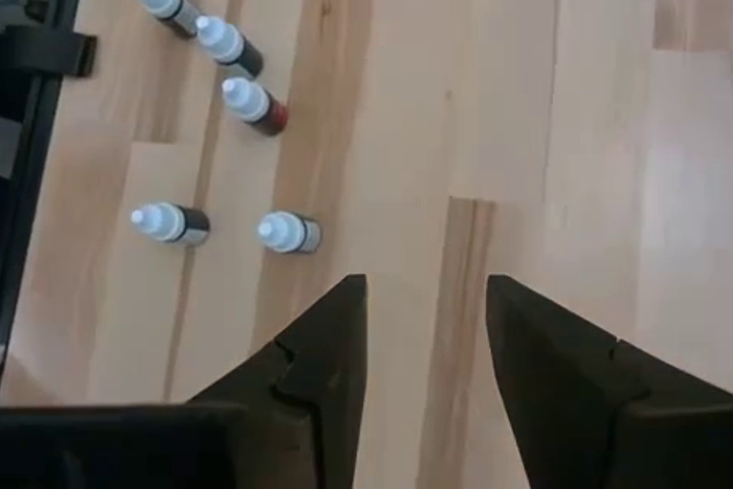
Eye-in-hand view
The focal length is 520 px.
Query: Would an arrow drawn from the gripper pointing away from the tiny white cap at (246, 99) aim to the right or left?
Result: right
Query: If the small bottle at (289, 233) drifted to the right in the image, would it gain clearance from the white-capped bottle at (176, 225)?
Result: yes
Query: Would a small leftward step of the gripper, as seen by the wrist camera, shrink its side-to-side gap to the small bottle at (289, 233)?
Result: yes
